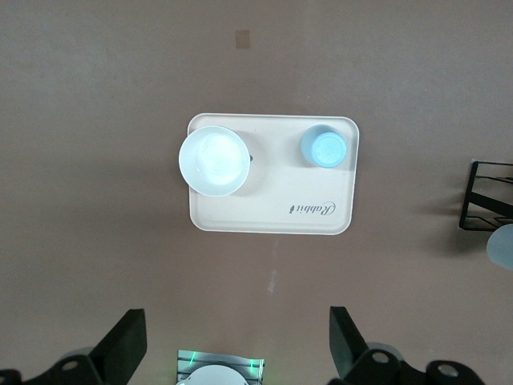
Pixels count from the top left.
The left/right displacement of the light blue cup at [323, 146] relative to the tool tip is 109 millimeters right.
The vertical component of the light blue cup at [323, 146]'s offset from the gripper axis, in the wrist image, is 110 millimeters up.
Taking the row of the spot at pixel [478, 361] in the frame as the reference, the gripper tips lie above it.
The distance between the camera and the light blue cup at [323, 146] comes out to 480 millimeters.
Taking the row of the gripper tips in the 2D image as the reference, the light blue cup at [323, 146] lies above it.
